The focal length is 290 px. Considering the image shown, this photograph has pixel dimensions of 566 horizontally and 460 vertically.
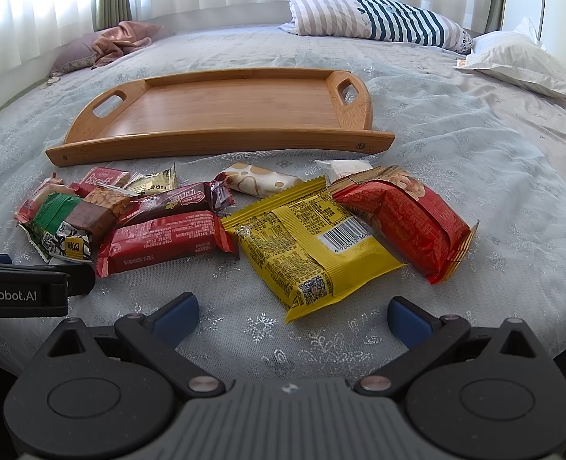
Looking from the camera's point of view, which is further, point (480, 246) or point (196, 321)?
point (480, 246)

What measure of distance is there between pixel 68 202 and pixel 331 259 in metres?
0.20

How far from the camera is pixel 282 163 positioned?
9.15 inches

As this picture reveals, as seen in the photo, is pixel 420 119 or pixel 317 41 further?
pixel 317 41

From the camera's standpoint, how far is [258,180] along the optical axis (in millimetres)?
201

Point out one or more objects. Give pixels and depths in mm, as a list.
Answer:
- white pillow (519, 61): 583 mm
- striped pillow (373, 19): 965 mm
- red pack (412, 225): 151 mm
- yellow pack (309, 245): 155 mm

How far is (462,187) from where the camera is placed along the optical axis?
0.703ft

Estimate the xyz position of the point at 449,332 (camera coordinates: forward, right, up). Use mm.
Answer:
(72, 48, -30)

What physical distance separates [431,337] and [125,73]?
0.65m

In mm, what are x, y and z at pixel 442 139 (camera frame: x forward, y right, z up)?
(274, 171, 98)

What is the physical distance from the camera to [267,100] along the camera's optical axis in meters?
0.34

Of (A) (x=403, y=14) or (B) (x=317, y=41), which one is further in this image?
(A) (x=403, y=14)

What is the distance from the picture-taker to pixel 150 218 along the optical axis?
17.6 cm

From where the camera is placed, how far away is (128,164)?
0.25 meters

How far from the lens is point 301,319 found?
0.449ft

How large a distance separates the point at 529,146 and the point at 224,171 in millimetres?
417

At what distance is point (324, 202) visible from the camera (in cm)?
17.8

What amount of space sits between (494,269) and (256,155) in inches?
7.79
